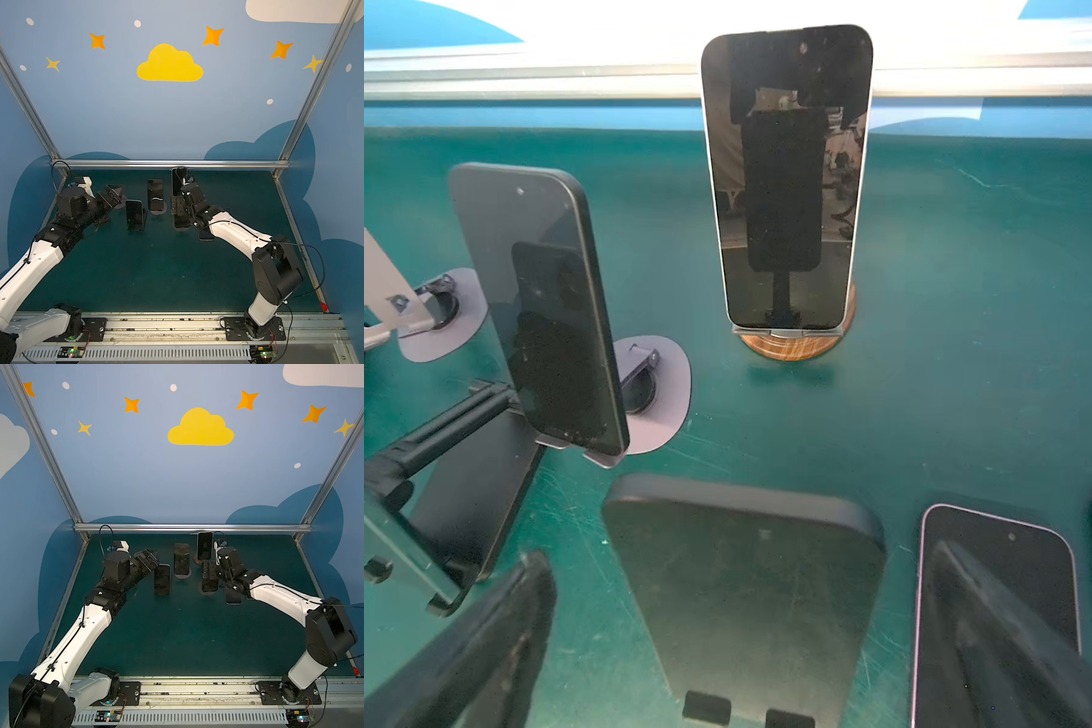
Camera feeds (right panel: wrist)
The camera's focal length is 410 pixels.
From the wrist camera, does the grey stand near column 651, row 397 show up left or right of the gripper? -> Left
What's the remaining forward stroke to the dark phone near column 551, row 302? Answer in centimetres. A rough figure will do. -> 12 cm
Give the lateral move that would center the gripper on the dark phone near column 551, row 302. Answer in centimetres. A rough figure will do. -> Left: 8 cm
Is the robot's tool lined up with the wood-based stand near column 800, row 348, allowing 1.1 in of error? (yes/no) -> No
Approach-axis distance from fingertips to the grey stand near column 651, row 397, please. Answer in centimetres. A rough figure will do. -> 18 cm
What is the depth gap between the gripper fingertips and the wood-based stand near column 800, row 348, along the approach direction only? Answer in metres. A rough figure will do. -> 0.18 m
